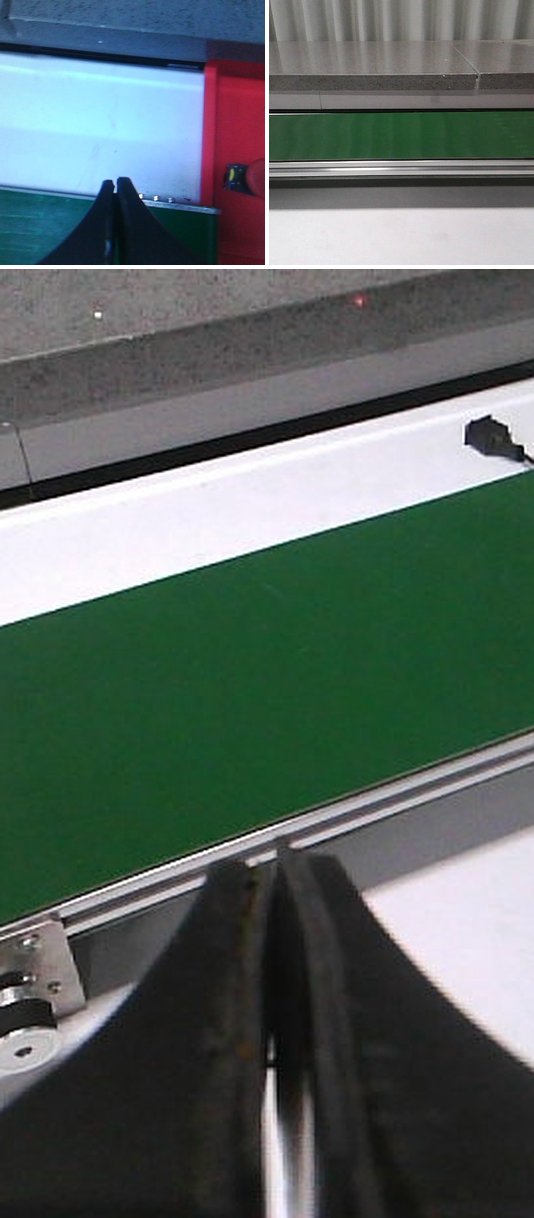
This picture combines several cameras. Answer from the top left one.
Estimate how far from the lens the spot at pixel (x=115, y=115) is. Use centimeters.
34.3

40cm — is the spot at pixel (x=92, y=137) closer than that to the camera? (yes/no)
yes

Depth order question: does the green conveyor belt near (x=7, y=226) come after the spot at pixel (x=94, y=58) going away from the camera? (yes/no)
no

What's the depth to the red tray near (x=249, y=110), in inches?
13.6

